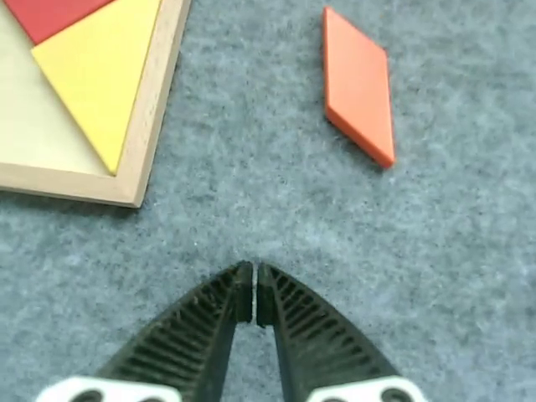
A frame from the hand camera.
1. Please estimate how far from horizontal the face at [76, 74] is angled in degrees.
about 2 deg
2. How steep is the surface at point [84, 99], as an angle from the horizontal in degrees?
about 2 deg
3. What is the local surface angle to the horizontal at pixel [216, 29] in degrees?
about 0 deg
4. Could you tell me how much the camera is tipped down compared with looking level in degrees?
about 75 deg
